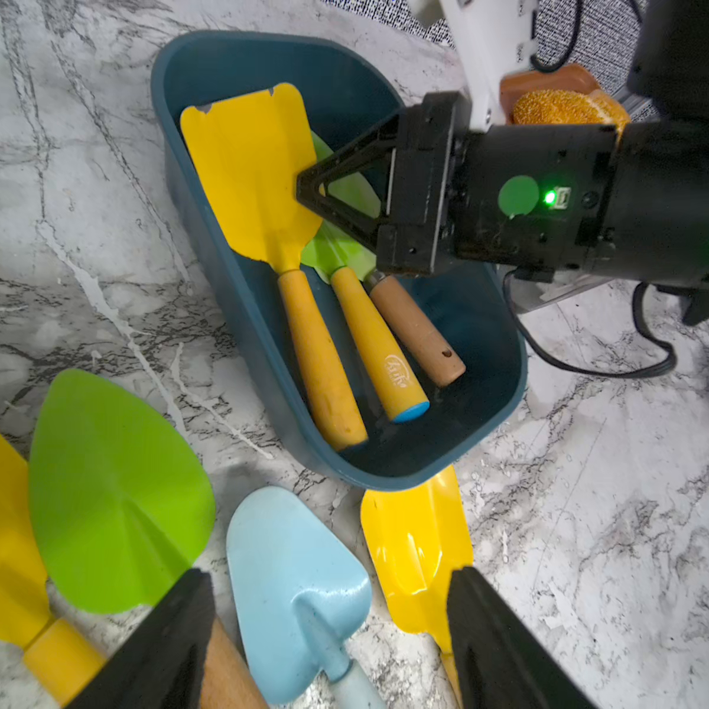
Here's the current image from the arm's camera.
the yellow shovel at (254, 172) left-right relation to gripper ... left
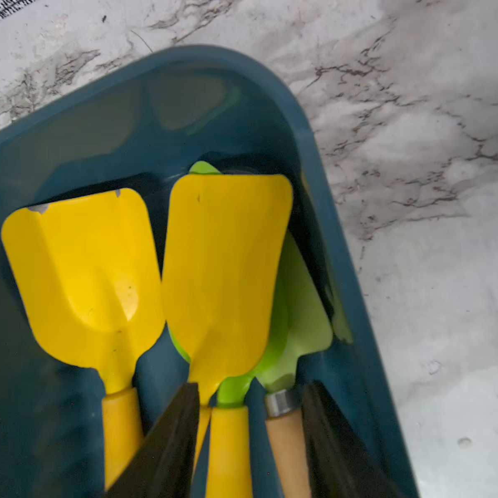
the yellow shovel at (224, 276) left-right relation to gripper ... left
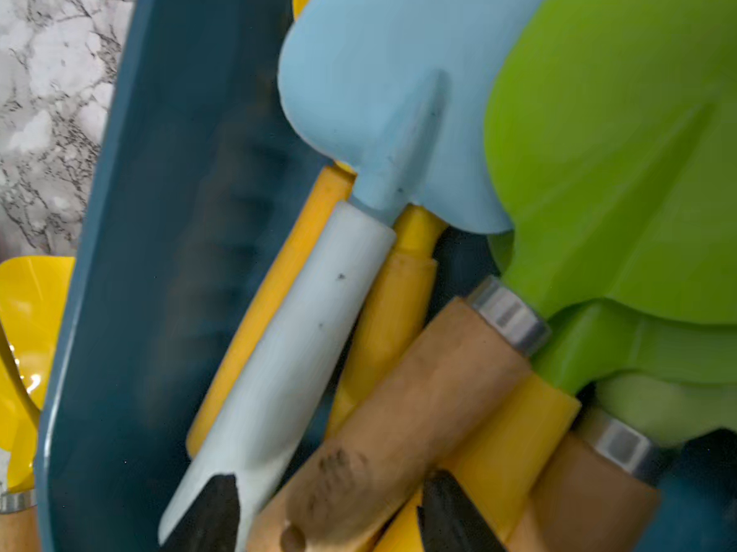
the green shovel at (715, 130) left-right relation to gripper ... right
